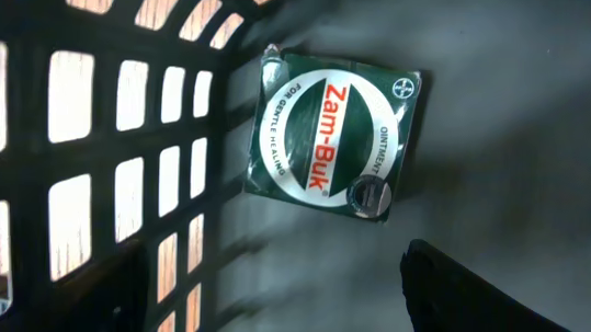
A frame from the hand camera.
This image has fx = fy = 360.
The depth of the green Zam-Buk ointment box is 141 mm.
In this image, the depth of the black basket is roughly 65 mm.
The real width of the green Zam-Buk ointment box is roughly 61 mm.
